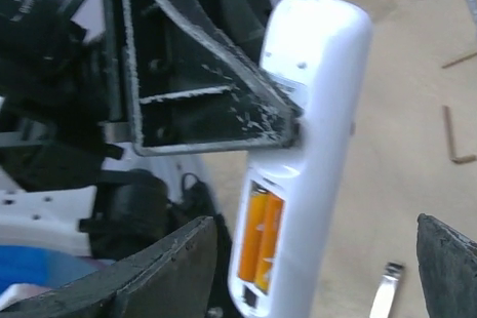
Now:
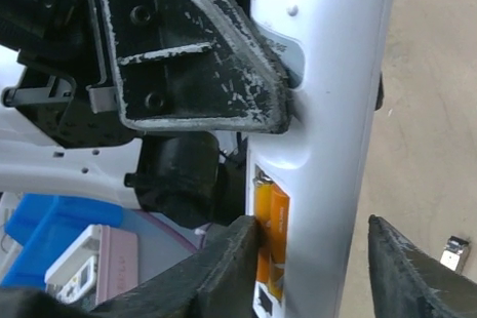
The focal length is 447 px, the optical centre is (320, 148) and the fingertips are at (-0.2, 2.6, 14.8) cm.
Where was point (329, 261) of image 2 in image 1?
[307, 262]
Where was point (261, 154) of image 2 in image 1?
[262, 168]
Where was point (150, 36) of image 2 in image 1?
[162, 83]
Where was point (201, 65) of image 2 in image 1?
[216, 103]
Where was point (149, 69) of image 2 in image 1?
[161, 108]
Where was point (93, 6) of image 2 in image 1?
[113, 58]
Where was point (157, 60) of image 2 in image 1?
[178, 99]
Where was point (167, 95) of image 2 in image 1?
[174, 129]
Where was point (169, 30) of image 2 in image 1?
[182, 78]
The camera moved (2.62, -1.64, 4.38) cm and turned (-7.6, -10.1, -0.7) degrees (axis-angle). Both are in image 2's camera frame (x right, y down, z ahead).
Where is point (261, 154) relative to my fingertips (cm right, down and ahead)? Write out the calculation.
In image 1: (262, 168)
Lens distortion: small
Without the rotation = (262, 168) rotated by (7.6, 10.1, 0.7) degrees = (341, 108)
Shift in x = 341 − 261 = 80 px
Pixels from centre = 341 − 320 = 21 px
Depth = (focal length × move right − pixels from centre × move ahead) / shift = (447 × 2.62 − 21 × 4.38) / 80 = (1171.14 − 91.98) / 80 = 1079.16 / 80 = 13.5 cm
Right of the camera = (x − centre x) × depth / focal length = (261 − 320) × 13.5 / 447 = -1.8 cm
Down from the camera = (y − centre y) × depth / focal length = (154 − 148) × 13.5 / 447 = 0.2 cm
From the fingertips = (right, down, depth) − fingertips = (-1.8, 0.2, 13.5) − (-0.2, 2.6, 14.8) = (-1.6, -2.4, -1.3) cm
Is that point where the fingertips would close? no
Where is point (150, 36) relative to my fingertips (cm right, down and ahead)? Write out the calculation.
In image 1: (162, 83)
Lens distortion: small
Without the rotation = (162, 83) rotated by (7.6, 10.1, 0.7) degrees = (244, 24)
Shift in x = 244 − 150 = 94 px
Pixels from centre = 244 − 320 = -76 px
Depth = (focal length × move right − pixels from centre × move ahead) / shift = (447 × 2.62 − (-76) × 4.38) / 94 = (1171.14 − (-332.88)) / 94 = 1504.02 / 94 = 16.0 cm
Right of the camera = (x − centre x) × depth / focal length = (150 − 320) × 16.0 / 447 = -6.1 cm
Down from the camera = (y − centre y) × depth / focal length = (36 − 148) × 16.0 / 447 = -4.0 cm
From the fingertips = (right, down, depth) − fingertips = (-6.1, -4.0, 16.0) − (-0.2, 2.6, 14.8) = (-5.9, -6.6, 1.2) cm
Is that point where the fingertips would close? no
